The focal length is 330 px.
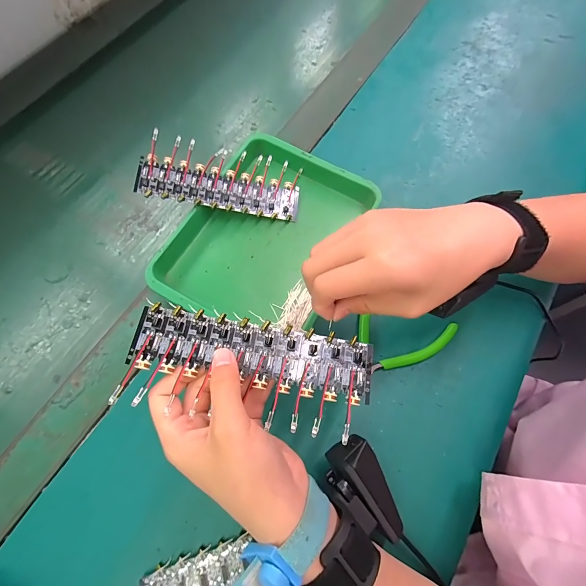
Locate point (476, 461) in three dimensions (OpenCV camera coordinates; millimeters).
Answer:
(157, 144, 283)

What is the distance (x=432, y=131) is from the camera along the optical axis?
41.6cm

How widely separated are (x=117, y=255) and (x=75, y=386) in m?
0.139

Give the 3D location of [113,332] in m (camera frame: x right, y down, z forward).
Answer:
(-0.170, 0.038, 0.315)

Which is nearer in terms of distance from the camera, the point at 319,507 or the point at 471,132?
the point at 319,507

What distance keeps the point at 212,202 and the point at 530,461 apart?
0.348 m

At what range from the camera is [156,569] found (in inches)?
9.61

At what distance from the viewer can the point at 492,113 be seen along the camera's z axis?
426 mm

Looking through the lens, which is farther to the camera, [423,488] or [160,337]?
[423,488]

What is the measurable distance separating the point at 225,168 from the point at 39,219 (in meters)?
0.228

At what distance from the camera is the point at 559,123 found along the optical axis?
0.434m

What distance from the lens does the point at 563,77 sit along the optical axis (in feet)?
1.500

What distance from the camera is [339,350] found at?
0.764 feet

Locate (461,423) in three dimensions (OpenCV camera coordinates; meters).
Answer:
(0.149, 0.115, 0.292)

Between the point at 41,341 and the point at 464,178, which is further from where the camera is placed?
the point at 464,178

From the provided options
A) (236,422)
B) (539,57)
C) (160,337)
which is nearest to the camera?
(236,422)

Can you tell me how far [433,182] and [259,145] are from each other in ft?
0.675

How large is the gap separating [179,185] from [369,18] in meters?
0.621

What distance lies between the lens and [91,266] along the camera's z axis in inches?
13.88

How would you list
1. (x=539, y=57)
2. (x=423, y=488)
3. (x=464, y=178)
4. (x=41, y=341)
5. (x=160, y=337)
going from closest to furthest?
(x=160, y=337), (x=423, y=488), (x=41, y=341), (x=464, y=178), (x=539, y=57)

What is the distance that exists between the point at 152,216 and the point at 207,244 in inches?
3.30

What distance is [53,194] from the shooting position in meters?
0.392

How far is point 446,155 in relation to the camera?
40.2cm
